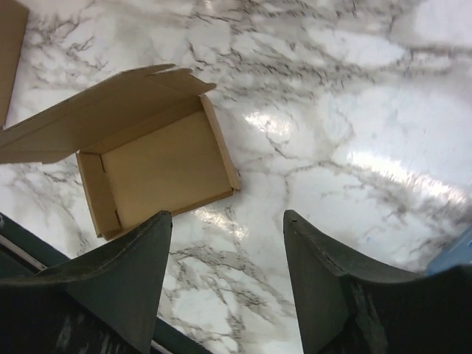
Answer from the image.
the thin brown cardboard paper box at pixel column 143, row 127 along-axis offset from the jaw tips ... 12 cm
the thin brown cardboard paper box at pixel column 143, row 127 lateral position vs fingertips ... left: 8 cm
